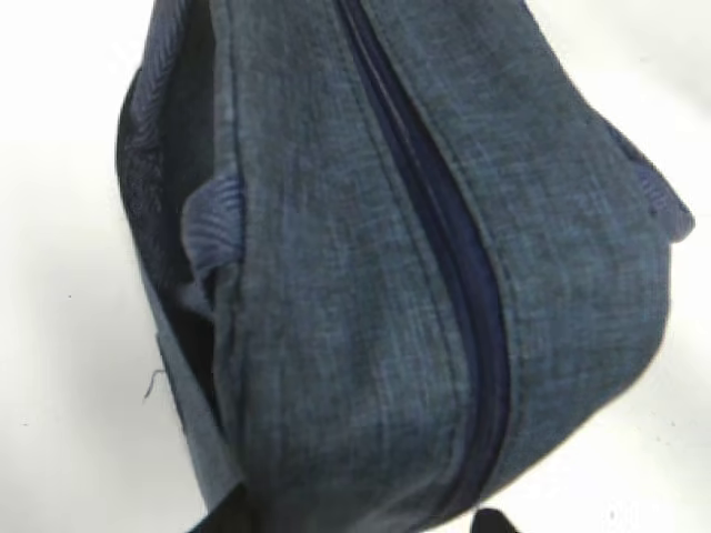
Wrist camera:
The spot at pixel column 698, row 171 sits 36 cm from the camera.
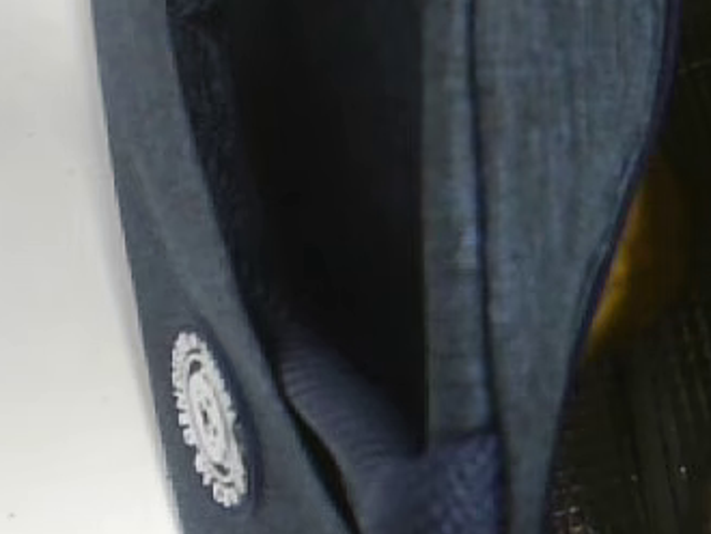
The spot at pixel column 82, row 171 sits 28 cm from the camera.
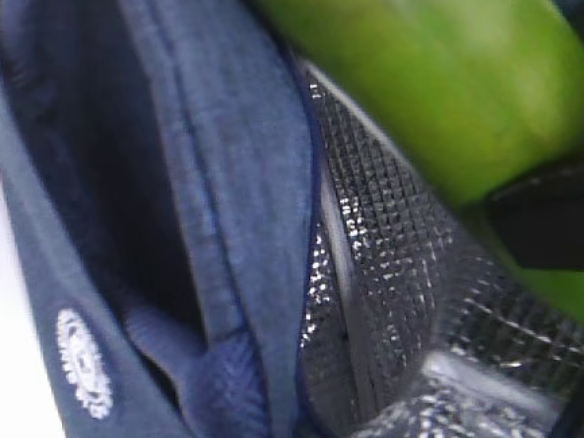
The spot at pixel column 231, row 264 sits 11 cm from the camera.
